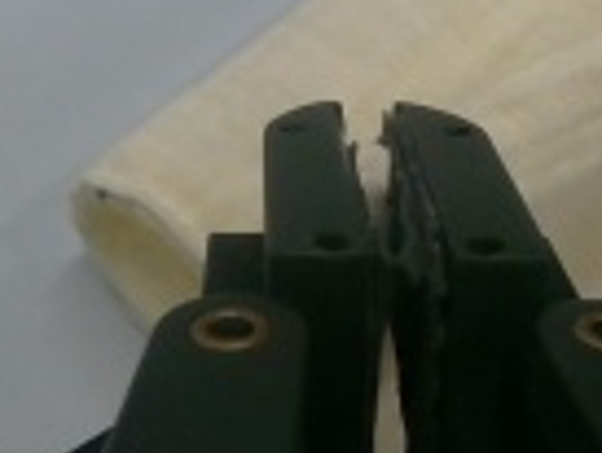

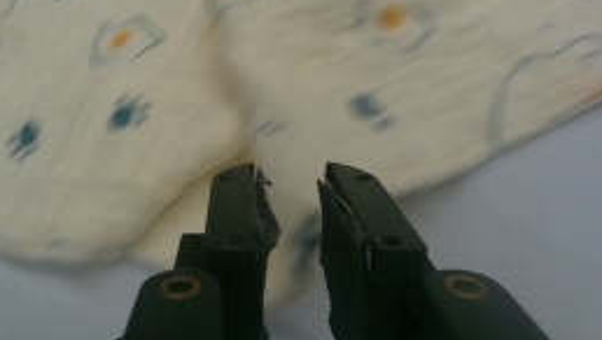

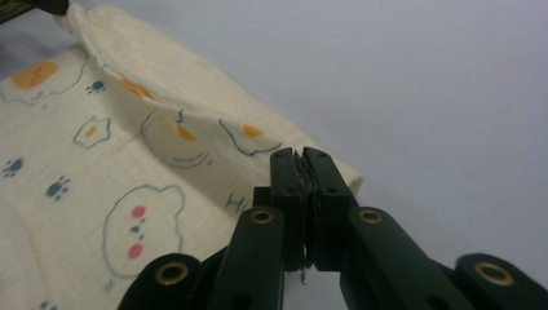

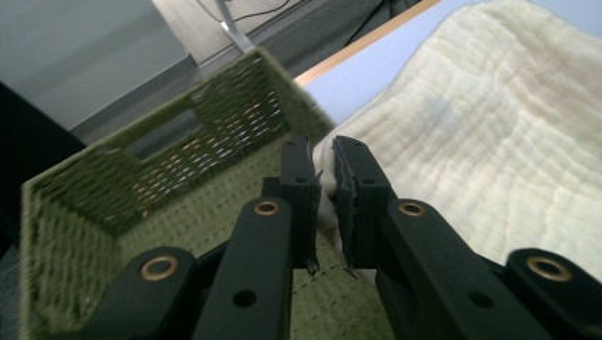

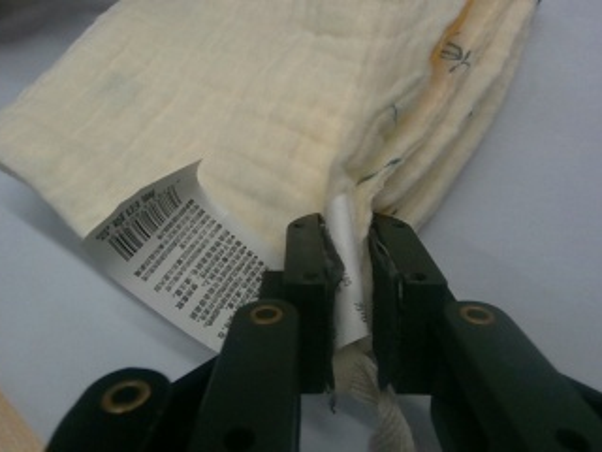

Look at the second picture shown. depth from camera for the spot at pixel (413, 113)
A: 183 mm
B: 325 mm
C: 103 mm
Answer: A
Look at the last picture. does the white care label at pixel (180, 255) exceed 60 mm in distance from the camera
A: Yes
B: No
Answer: A
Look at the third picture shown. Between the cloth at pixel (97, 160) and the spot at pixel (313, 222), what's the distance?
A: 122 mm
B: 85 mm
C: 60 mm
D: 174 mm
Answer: D
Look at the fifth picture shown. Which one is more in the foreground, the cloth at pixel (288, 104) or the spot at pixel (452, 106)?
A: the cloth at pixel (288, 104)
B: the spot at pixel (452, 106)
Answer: B
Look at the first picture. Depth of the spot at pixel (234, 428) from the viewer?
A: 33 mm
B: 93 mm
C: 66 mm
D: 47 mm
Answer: C
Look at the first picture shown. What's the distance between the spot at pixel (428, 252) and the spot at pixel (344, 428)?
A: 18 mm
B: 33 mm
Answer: A
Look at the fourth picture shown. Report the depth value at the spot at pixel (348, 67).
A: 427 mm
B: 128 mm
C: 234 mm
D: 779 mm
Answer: A
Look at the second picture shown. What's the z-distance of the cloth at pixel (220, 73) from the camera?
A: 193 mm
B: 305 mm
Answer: A
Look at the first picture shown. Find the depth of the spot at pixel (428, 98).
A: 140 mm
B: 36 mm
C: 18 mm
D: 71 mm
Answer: A
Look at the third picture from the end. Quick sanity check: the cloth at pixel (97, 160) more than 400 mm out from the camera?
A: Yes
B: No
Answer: B
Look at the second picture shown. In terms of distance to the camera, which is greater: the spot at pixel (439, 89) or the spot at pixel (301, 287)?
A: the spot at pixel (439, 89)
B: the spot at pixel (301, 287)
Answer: A
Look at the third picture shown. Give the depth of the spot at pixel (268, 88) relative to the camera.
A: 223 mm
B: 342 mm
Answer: A
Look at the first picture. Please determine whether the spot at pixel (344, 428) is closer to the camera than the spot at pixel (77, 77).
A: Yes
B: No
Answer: A
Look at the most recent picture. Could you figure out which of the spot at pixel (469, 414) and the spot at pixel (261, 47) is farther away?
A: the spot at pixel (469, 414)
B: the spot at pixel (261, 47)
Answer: B
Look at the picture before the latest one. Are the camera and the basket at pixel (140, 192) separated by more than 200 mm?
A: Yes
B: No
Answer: A
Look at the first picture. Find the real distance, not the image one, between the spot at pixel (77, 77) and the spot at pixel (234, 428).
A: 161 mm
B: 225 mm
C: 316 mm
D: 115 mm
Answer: D
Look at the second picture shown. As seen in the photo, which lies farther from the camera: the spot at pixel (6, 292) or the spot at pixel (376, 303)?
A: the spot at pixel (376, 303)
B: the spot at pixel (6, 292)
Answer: B
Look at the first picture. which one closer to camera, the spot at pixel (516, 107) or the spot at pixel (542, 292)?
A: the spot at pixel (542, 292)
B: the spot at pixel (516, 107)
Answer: A
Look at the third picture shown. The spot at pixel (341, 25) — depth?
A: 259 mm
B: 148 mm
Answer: A
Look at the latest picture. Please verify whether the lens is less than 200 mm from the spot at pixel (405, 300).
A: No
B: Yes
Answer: B
